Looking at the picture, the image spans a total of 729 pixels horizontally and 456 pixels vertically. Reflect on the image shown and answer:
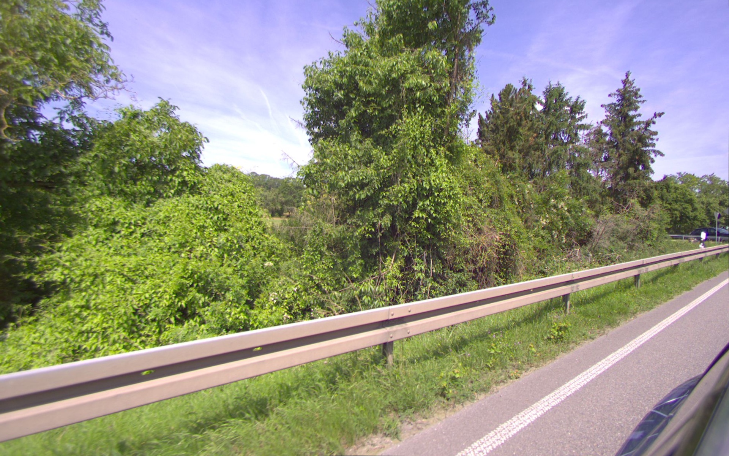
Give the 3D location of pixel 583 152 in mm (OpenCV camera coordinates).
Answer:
(14928, -4581, 25109)

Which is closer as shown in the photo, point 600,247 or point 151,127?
point 151,127

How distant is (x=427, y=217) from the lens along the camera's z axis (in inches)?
339

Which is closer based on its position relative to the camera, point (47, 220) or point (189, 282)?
point (189, 282)

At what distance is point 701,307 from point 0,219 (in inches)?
553

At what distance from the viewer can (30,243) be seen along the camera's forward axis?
9.21 m

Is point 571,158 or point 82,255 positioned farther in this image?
point 571,158

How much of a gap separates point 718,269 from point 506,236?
7.26 metres

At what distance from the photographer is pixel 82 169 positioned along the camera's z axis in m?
7.54

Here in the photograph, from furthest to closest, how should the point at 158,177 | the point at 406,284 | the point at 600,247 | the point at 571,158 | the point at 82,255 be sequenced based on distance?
1. the point at 571,158
2. the point at 600,247
3. the point at 406,284
4. the point at 158,177
5. the point at 82,255

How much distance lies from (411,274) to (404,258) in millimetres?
1416

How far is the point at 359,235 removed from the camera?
7418 mm

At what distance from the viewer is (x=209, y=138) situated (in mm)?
7917

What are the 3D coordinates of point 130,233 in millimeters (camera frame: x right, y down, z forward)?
(-4205, 168, 6926)

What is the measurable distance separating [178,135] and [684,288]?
1180 cm

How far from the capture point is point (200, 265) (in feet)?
20.3

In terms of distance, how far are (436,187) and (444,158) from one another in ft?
2.03

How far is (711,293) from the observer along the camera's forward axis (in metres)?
8.47

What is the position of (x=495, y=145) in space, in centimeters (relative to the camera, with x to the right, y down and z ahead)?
(802, -443, 2224)

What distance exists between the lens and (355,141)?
8.43m

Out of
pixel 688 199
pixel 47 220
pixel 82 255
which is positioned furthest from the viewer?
pixel 688 199

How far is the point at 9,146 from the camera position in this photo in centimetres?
701

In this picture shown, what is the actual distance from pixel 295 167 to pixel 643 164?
2792cm
